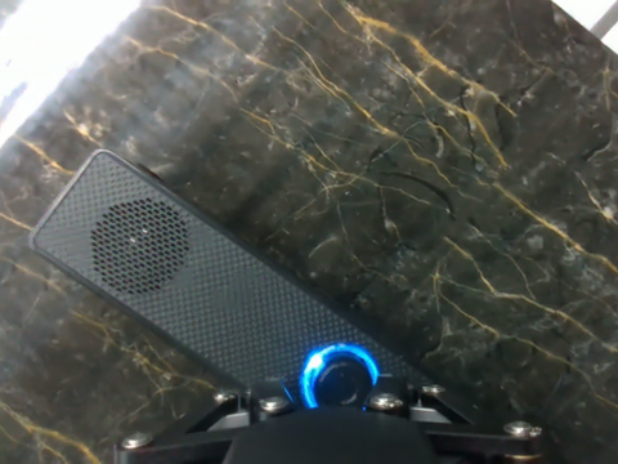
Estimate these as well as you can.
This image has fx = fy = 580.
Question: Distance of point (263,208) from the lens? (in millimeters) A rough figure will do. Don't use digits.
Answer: Three hundred thirty millimetres.

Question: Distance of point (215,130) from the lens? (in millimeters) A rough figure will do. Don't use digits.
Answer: Three hundred thirty millimetres.

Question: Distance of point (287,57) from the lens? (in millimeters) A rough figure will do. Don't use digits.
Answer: Three hundred twenty-six millimetres.

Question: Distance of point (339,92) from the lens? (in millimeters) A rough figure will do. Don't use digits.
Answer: Three hundred twenty-five millimetres.

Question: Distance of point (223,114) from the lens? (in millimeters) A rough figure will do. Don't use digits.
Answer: Three hundred twenty-nine millimetres.

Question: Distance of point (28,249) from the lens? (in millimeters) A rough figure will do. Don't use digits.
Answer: Three hundred thirty-nine millimetres.

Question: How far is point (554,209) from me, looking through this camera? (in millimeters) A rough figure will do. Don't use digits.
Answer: Three hundred twenty-one millimetres.

